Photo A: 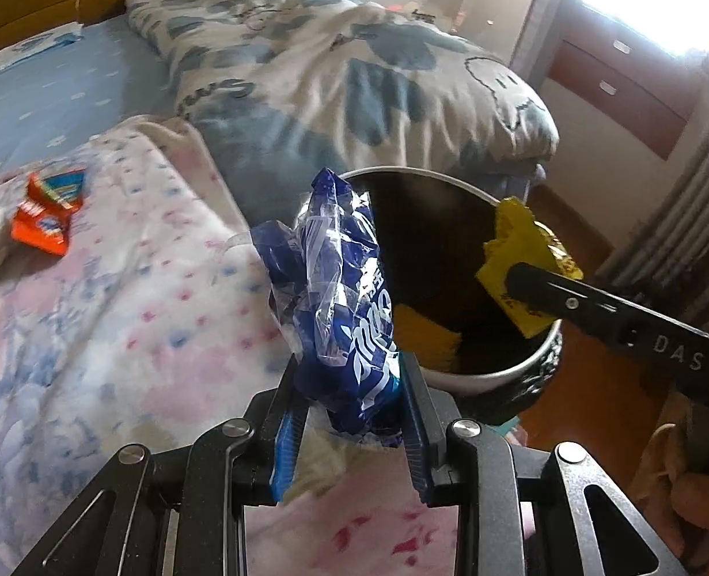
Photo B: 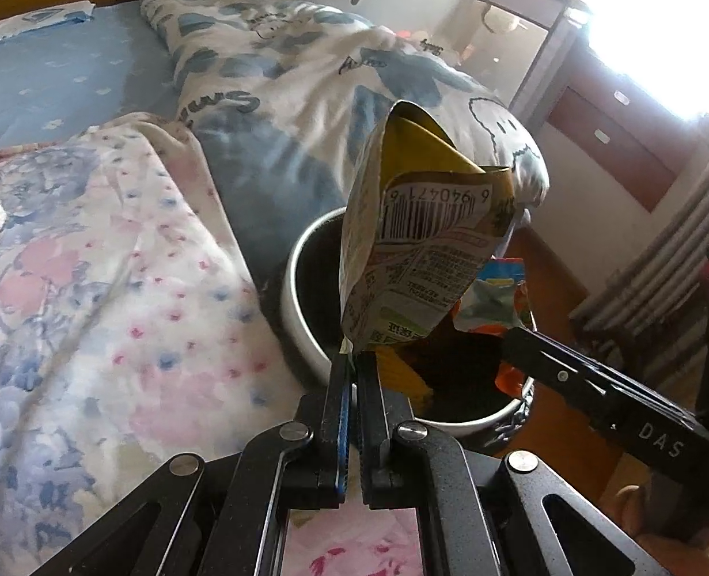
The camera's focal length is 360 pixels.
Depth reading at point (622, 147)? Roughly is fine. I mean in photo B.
102 centimeters
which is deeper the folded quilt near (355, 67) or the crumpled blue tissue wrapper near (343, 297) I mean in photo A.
the folded quilt
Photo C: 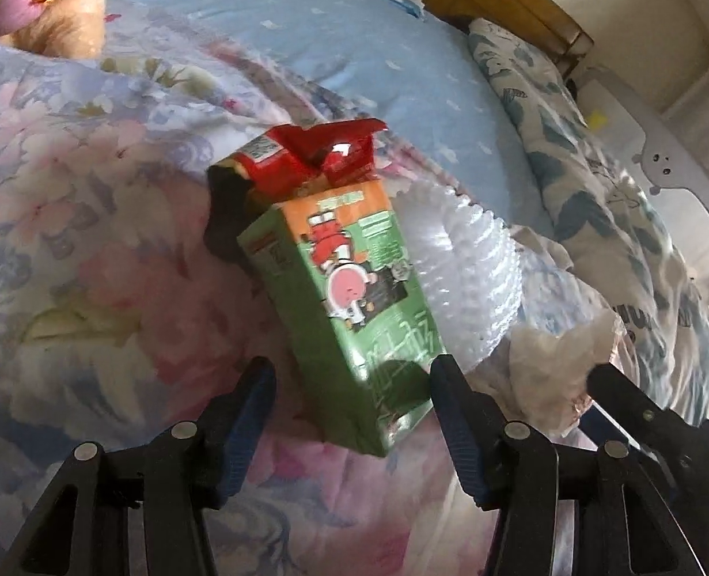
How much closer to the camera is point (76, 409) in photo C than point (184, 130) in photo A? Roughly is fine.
23 centimeters
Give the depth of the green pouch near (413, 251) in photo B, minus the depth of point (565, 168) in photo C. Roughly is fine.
-54 centimeters
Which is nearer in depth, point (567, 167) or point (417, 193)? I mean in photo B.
point (417, 193)
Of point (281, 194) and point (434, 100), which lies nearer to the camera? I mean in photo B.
point (281, 194)
